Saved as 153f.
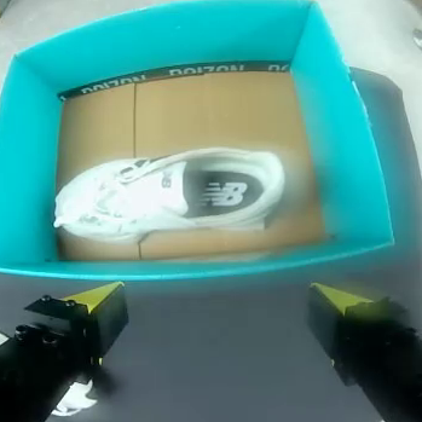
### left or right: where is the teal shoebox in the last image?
left

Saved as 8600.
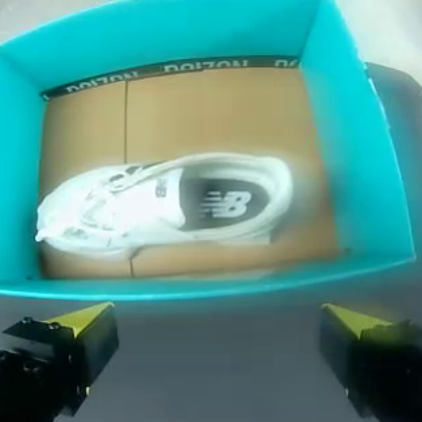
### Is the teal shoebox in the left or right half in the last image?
right

